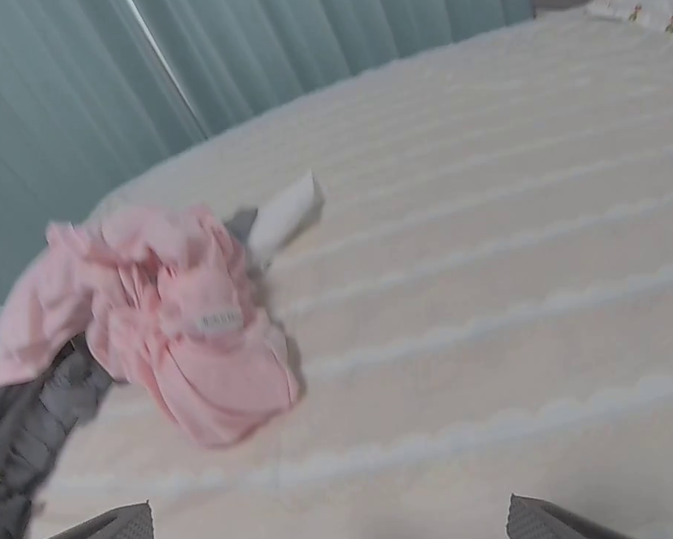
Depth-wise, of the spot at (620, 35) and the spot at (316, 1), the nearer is the spot at (620, 35).
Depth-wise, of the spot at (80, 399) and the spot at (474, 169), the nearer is the spot at (80, 399).
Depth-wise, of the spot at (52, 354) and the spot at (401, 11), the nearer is the spot at (52, 354).
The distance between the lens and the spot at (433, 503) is 17.6 cm.
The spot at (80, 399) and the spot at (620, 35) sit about 106.5 cm from each other.
